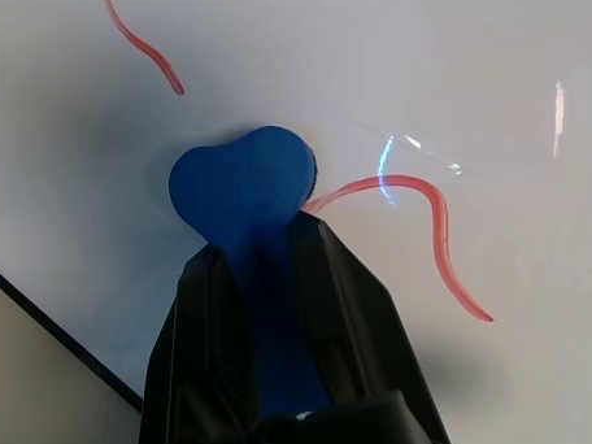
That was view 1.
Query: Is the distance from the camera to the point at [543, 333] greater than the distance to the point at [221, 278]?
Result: yes
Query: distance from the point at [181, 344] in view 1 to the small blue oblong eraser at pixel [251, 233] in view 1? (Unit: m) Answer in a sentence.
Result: I get 0.037 metres.
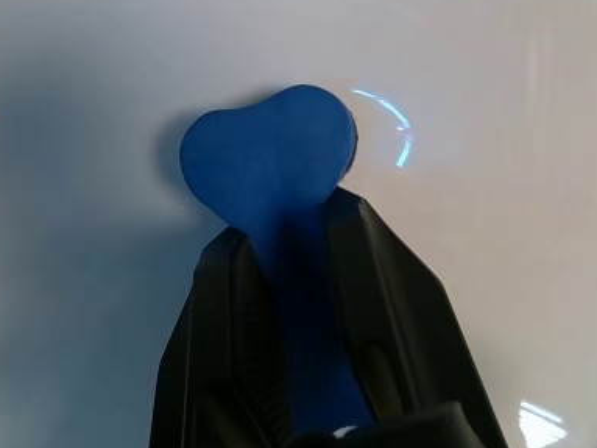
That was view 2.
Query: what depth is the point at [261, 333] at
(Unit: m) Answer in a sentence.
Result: That's 0.110 metres.
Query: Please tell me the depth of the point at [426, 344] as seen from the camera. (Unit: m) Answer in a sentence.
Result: The point at [426, 344] sits about 0.090 metres away.
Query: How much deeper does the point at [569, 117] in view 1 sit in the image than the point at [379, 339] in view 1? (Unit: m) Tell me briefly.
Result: 0.057 metres more distance.
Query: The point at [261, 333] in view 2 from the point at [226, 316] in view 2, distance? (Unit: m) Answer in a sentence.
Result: They're about 0.012 metres apart.
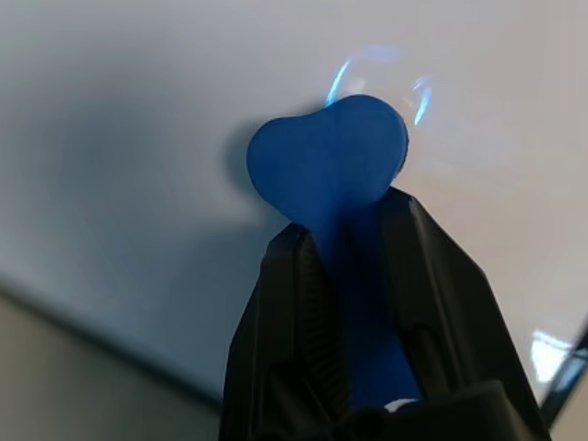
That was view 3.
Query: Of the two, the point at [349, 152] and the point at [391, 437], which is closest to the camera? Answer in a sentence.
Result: The point at [391, 437] is in front.
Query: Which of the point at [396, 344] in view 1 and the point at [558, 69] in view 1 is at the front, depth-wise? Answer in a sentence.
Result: The point at [396, 344] in view 1 is in front.
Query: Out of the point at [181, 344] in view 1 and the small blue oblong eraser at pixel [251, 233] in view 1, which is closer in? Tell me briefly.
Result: Going with the point at [181, 344] in view 1.
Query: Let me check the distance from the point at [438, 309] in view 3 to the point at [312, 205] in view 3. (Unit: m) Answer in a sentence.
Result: I get 0.042 metres.
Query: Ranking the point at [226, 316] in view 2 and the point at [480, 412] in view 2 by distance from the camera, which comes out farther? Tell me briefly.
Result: The point at [226, 316] in view 2, by depth.
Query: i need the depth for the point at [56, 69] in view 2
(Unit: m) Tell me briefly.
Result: Maybe 0.163 metres.
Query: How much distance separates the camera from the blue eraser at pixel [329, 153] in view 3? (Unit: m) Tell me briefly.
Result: Somewhere near 0.119 metres.
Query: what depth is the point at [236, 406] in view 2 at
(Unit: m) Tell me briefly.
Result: Depth: 0.091 metres.
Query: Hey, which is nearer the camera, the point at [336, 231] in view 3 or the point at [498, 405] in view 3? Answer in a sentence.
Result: Pretty sure it's the point at [498, 405] in view 3.
